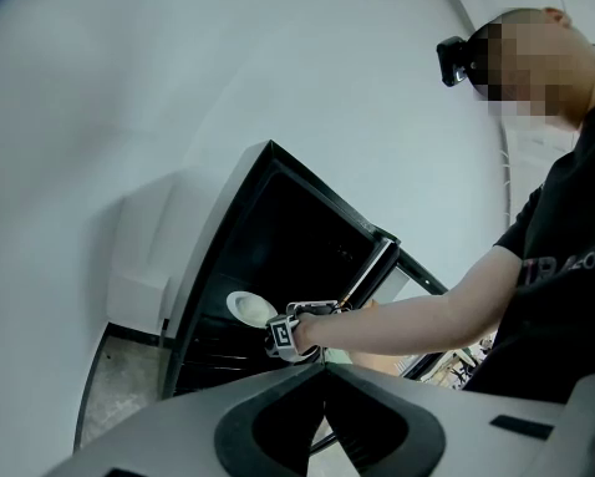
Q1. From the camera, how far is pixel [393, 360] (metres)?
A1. 0.526

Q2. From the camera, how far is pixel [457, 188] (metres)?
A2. 1.215

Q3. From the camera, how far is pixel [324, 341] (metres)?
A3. 0.301

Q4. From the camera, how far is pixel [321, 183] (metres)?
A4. 0.364

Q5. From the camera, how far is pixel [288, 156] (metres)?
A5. 0.317

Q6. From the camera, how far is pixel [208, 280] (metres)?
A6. 0.350

